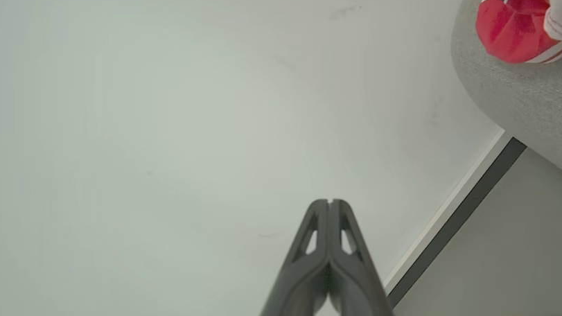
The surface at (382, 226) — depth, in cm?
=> Roughly 67 centimeters.
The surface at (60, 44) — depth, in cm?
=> Roughly 55 centimeters.
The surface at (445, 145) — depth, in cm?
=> Roughly 60 centimeters.
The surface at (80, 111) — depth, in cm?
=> Roughly 59 centimeters.
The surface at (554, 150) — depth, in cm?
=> Roughly 25 centimeters.
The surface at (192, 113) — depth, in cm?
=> Roughly 59 centimeters.
